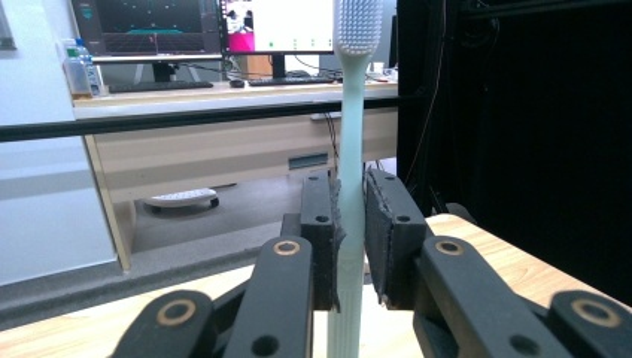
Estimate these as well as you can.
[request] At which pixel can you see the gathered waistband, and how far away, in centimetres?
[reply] not in view
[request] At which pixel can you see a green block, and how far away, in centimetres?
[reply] green block not found
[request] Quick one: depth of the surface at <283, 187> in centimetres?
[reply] 233.3
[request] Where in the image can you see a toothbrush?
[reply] <351, 149>
